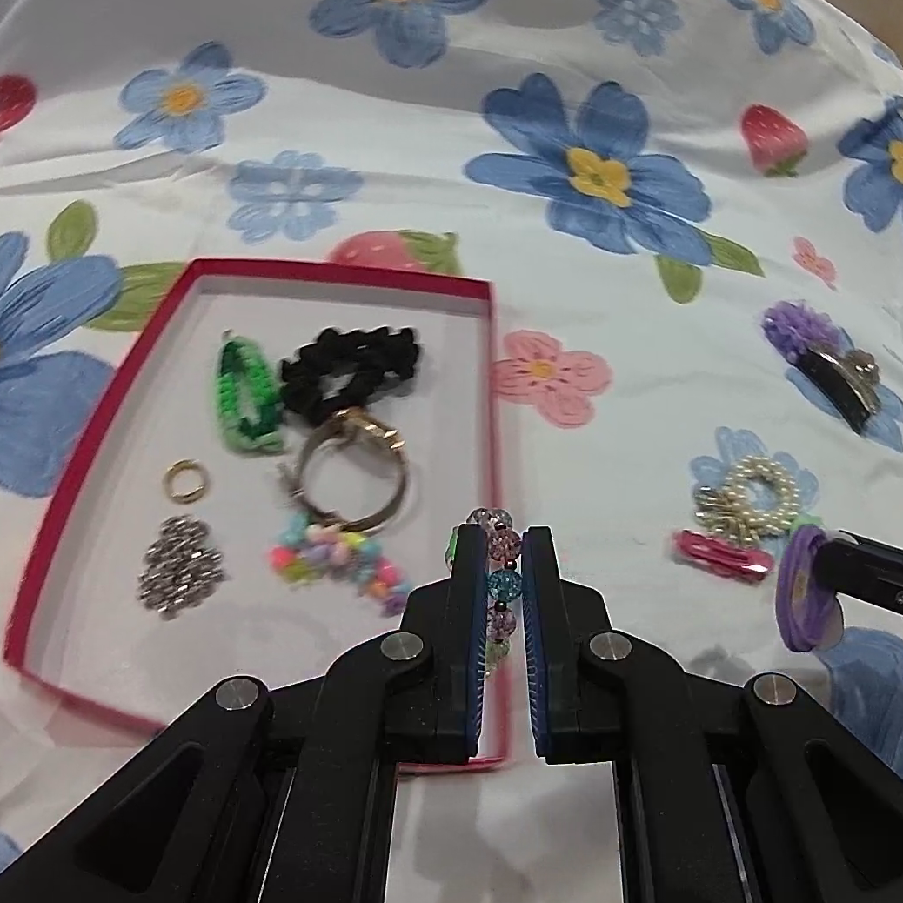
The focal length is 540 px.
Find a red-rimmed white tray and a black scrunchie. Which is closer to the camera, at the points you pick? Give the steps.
Red-rimmed white tray: at (83, 637), depth ≈ 16.8 cm
Black scrunchie: at (384, 357), depth ≈ 29.2 cm
Compare the depths: 16.8 < 29.2
Closer: red-rimmed white tray
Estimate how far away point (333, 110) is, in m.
0.433
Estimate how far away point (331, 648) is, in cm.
20.2
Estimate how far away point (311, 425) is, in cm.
27.7
